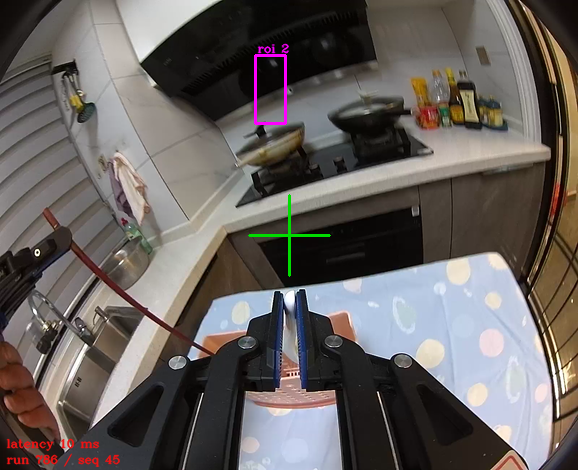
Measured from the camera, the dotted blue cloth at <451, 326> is 265 millimeters away.
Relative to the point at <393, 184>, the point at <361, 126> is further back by 128 millimeters.
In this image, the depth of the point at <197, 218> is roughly 849 millimeters.
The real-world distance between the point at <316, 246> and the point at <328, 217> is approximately 134 millimeters.
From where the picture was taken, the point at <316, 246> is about 798 millimeters away.
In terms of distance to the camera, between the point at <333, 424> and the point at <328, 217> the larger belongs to the point at <328, 217>.
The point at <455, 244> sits 670 millimeters from the camera.
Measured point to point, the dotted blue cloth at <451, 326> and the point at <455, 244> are 557 millimeters apart.
